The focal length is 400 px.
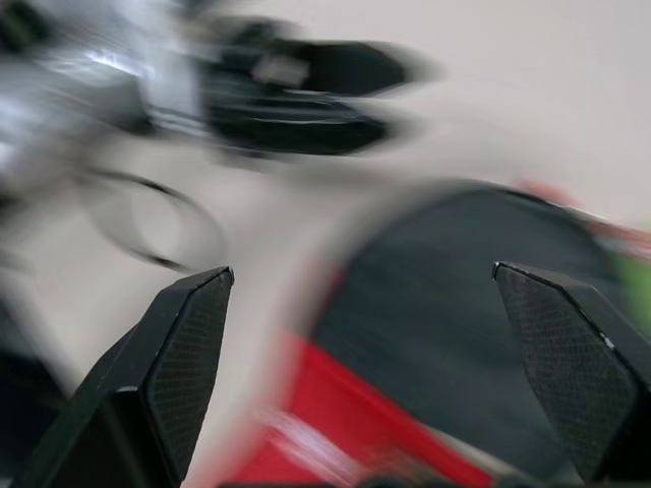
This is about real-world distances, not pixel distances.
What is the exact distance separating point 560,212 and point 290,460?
0.216 metres

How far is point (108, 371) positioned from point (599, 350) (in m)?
0.080

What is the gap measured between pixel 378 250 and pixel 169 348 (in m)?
0.212

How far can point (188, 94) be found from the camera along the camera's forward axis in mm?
208

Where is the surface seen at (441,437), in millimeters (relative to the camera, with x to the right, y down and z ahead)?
(61, 98, 201)

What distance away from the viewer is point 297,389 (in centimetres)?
23.1

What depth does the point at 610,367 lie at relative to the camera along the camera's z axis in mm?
63

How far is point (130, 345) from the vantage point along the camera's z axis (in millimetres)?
66

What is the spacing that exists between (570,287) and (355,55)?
184mm

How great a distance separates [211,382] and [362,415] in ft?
0.496

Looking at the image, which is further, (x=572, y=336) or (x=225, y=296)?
(x=225, y=296)

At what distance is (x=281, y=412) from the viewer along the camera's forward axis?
22.6cm

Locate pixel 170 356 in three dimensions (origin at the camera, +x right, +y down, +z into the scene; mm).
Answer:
(-25, 19, 66)

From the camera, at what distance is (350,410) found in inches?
8.61

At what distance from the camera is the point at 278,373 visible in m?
0.239

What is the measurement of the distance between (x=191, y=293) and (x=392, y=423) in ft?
0.555

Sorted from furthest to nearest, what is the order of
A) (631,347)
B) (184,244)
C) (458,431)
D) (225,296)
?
(184,244)
(458,431)
(225,296)
(631,347)

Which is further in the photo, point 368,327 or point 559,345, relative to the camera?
point 368,327

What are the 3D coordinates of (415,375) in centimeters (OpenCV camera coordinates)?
(5.2, 7.3, 22.0)

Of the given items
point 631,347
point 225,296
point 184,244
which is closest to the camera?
point 631,347

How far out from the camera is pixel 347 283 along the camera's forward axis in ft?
0.861

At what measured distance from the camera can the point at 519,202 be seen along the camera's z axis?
0.847ft

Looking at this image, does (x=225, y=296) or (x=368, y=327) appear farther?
(x=368, y=327)
